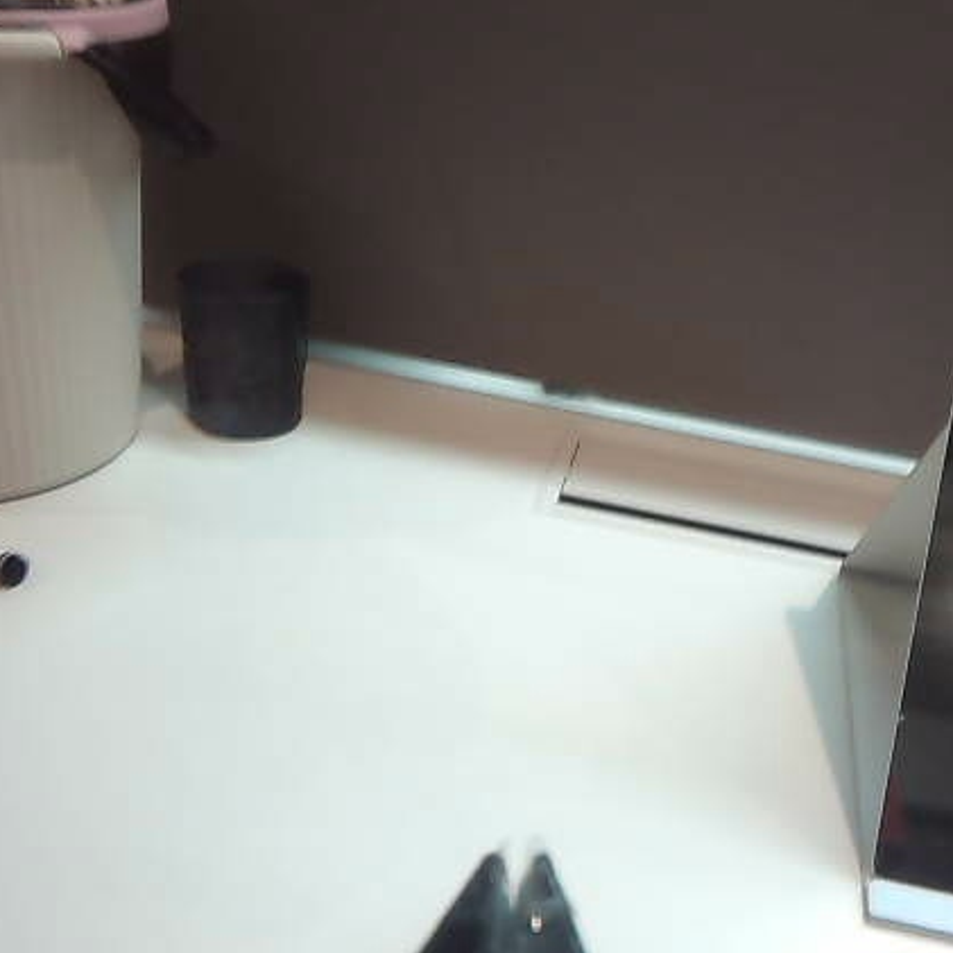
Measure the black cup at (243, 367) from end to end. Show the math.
True size: about 11.5 cm
Endpoints: (243, 259), (243, 438)
Size in the image = 438 - 259 = 179 px
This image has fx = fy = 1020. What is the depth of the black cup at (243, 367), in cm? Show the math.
Distance from the camera = focal length * true size / size in the image = 1020 * 11.5 / 179 = 65.5 cm
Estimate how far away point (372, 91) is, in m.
0.660
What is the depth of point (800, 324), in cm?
70.0
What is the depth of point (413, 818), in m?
0.425
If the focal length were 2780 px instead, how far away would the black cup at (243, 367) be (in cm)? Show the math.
Distance from the camera = focal length * true size / size in the image = 2780 * 11.5 / 179 = 178.6 cm
